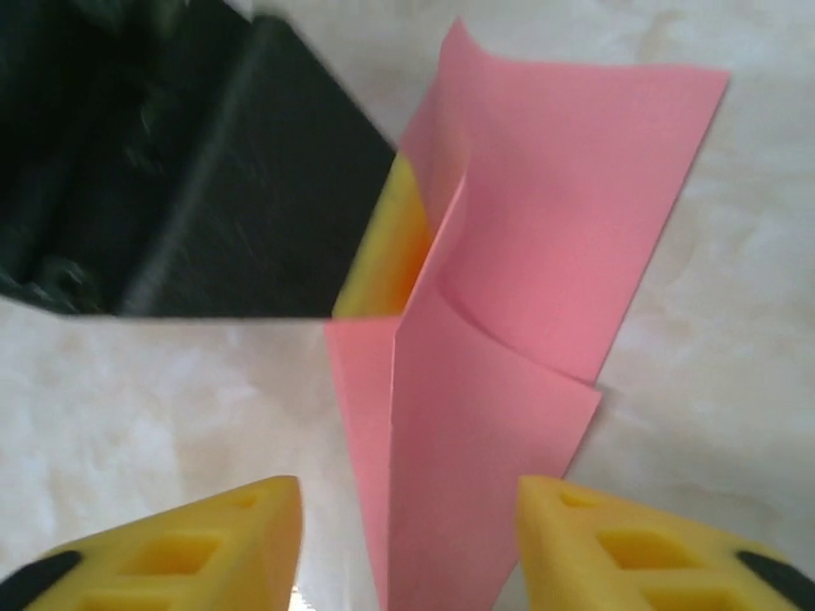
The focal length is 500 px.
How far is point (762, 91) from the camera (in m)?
0.14
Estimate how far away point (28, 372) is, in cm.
20.9
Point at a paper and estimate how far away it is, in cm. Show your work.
Pixel: (550, 166)
Edges: (376, 578), (582, 67)
Span in pixels = sqrt((582 - 376)**2 + (578 - 67)**2) = 551 px
Physical span ~ 16.5 cm
Distance from the camera = focal length * physical span / span in pixels = 500 * 16.5 / 551 = 15.0 cm
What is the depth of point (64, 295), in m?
0.08
